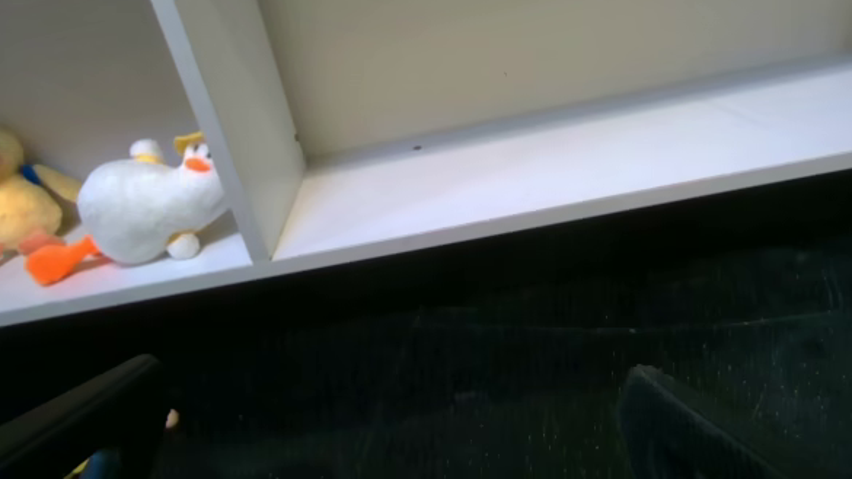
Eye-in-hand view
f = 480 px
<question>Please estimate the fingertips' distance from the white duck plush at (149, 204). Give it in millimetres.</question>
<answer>293</answer>
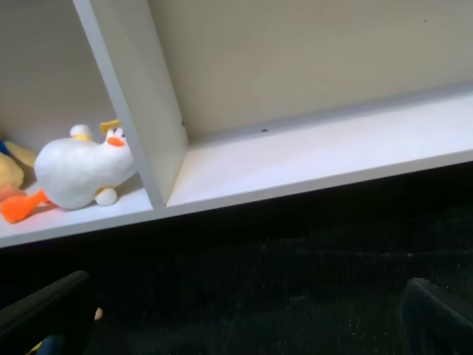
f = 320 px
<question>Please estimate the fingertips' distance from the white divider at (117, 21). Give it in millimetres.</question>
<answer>282</answer>
